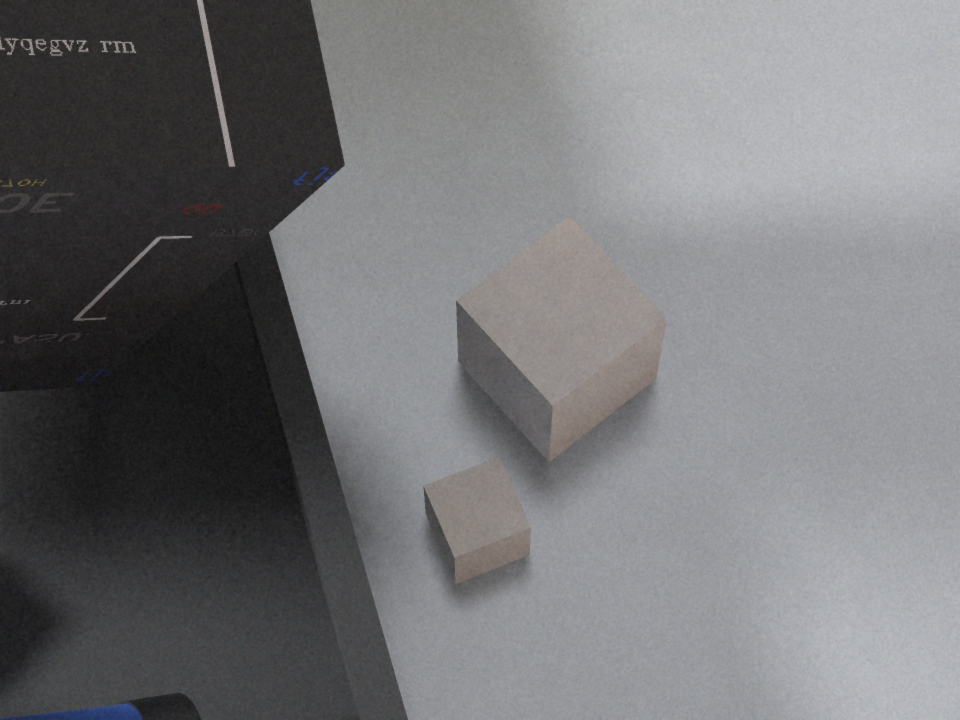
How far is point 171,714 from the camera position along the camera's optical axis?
2.062 ft

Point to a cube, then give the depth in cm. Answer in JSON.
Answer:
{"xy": [559, 338], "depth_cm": 68.4}

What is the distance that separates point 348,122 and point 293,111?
20.1 cm

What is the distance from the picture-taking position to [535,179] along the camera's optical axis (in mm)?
761

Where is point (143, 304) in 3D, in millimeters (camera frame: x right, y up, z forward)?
(-100, 17, 651)

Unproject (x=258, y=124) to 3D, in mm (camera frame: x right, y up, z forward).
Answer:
(-57, 61, 564)

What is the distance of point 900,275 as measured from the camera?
2.445ft

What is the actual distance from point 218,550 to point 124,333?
0.258 ft

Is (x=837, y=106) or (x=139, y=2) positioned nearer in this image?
(x=139, y=2)

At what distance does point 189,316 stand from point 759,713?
230mm

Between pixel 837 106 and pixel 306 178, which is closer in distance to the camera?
pixel 306 178

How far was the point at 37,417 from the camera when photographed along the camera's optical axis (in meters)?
0.722

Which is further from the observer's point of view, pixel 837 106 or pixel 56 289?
pixel 837 106

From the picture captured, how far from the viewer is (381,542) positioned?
707 millimetres

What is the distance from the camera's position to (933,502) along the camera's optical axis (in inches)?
28.01

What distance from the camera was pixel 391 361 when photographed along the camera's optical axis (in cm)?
73.3

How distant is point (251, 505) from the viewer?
2.325ft

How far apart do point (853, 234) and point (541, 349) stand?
13.5 cm
